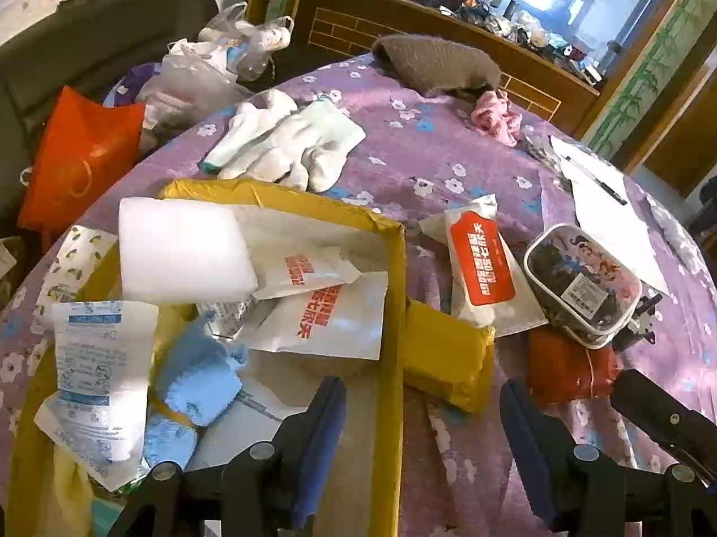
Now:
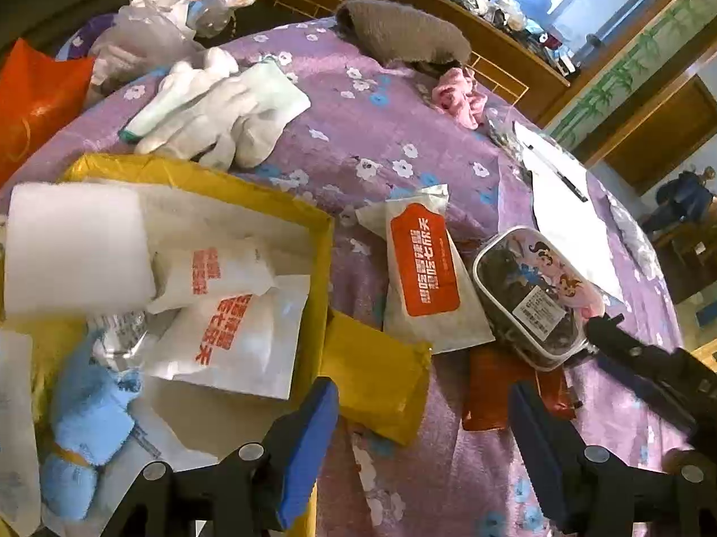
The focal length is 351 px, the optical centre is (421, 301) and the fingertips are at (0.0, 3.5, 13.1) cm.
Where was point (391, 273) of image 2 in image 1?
[454, 271]
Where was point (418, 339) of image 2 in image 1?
[481, 324]
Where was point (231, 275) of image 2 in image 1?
[322, 271]
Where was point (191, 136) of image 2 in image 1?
[269, 164]
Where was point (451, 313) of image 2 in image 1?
[508, 302]
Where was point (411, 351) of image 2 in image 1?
[475, 335]
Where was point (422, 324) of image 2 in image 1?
[484, 312]
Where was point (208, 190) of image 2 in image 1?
[291, 207]
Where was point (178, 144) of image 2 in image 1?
[257, 172]
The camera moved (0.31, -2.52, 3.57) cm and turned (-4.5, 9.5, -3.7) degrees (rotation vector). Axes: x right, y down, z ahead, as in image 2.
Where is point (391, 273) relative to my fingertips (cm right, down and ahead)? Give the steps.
Match in image 1: (454, 271)
Lens distortion: small
Without the rotation = (454, 271) rotated by (4.5, -9.5, 3.7) degrees = (398, 243)
Disparity in y = 243 - 273 = -30 px
Pixels from centre = 243 - 301 = -58 px
Depth = (focal length * move down - pixels from centre * move ahead) / disparity = (351 * (-2.52) - (-58) * 3.57) / (-30) = (-884.52 - (-207.06)) / (-30) = -677.46 / (-30) = 22.6 cm
Right of the camera = (x - centre x) * depth / focal length = (391 - 421) * 22.6 / 351 = -1.9 cm
Down from the camera = (y - centre y) * depth / focal length = (273 - 301) * 22.6 / 351 = -1.8 cm
From the fingertips = (right, down, depth) - fingertips = (-1.9, -1.8, 22.6) - (0.0, 3.5, 13.1) = (-1.9, -5.3, 9.5) cm
Would the fingertips close on that exact spot? no
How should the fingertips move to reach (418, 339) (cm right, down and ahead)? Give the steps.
Match in image 1: (481, 324)
Lens distortion: small
Without the rotation = (481, 324) rotated by (4.5, -9.5, 3.7) degrees = (421, 298)
Disparity in y = 298 - 339 = -41 px
Pixels from centre = 298 - 301 = -3 px
Depth = (focal length * move down - pixels from centre * move ahead) / disparity = (351 * (-2.52) - (-3) * 3.57) / (-41) = (-884.52 - (-10.71)) / (-41) = -873.81 / (-41) = 21.3 cm
Right of the camera = (x - centre x) * depth / focal length = (418 - 421) * 21.3 / 351 = -0.2 cm
Down from the camera = (y - centre y) * depth / focal length = (339 - 301) * 21.3 / 351 = 2.3 cm
From the fingertips = (right, down, depth) - fingertips = (-0.2, 2.3, 21.3) - (0.0, 3.5, 13.1) = (-0.2, -1.2, 8.2) cm
Would the fingertips close on that exact spot? no
